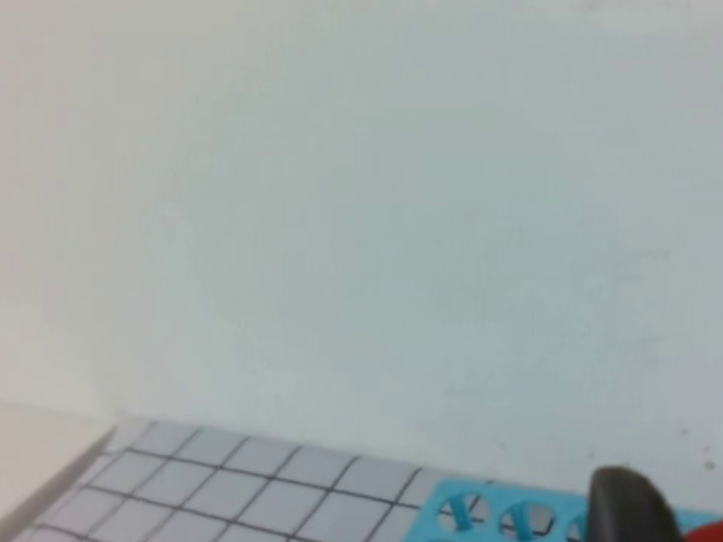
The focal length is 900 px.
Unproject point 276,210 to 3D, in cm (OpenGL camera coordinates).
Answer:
(-4.5, 3.2, -48.1)

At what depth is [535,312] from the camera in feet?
1.380

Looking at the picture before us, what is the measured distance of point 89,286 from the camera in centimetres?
61.0

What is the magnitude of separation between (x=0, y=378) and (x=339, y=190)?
0.422 metres

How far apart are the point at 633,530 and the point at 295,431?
1.596ft

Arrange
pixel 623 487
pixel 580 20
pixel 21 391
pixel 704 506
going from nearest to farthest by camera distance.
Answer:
pixel 623 487 → pixel 580 20 → pixel 704 506 → pixel 21 391

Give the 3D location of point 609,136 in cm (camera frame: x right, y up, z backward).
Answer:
(9.9, 5.4, -35.9)

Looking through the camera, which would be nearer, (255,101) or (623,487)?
(623,487)

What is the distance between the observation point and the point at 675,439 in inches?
16.17

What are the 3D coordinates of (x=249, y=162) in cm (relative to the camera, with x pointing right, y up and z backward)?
(-5.9, 5.7, -47.6)

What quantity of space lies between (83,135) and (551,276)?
0.292m

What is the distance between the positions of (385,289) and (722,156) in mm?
185

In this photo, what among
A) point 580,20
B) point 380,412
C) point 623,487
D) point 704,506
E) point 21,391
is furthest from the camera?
point 21,391

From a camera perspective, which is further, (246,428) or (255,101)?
(246,428)

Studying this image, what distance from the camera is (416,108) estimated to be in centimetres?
40.3

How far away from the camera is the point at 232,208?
49.9cm

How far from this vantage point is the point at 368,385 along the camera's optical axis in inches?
20.05

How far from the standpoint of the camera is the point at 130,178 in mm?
534

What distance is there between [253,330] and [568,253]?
0.216m

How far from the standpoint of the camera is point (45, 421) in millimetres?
713

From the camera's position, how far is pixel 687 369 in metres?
0.390

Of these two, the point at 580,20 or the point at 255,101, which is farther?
the point at 255,101

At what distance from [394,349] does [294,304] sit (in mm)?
66
